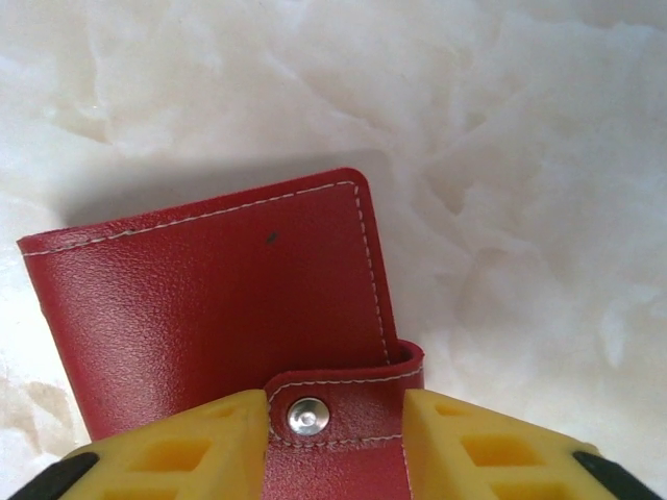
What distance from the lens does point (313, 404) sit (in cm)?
9.2

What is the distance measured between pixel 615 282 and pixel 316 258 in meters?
0.09

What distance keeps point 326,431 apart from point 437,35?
9.5 centimetres

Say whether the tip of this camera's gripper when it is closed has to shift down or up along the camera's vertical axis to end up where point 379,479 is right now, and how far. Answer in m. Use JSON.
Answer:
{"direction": "down", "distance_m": 0.021}

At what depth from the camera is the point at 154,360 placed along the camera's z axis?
0.09 meters

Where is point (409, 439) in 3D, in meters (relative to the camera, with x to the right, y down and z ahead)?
(0.016, 0.040, 0.088)

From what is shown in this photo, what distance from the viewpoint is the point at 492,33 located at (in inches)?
3.76

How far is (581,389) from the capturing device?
0.12 metres

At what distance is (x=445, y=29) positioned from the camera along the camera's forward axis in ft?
0.31

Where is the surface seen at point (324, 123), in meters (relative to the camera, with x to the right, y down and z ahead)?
(-0.002, -0.031, 0.097)

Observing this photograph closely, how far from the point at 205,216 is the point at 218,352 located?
1.18 inches

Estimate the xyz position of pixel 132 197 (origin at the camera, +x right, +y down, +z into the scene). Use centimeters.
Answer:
(-4.7, -1.3, 9.6)

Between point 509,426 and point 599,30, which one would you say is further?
point 599,30

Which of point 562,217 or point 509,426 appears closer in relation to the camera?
point 509,426

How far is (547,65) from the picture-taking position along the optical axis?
9.8cm

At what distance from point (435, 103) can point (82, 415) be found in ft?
0.36

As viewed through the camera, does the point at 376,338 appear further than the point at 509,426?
Yes

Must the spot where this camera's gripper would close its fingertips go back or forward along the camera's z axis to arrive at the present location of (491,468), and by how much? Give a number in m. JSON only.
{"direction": "back", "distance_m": 0.033}

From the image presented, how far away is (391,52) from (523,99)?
3.5 cm

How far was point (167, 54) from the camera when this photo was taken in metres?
0.09

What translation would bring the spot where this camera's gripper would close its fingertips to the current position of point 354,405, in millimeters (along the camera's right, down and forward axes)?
(4, -1, 0)

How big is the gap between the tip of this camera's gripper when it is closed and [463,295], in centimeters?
4.5

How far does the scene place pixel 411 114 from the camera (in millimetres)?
98

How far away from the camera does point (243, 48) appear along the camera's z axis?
91 millimetres

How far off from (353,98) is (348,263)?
0.04 m
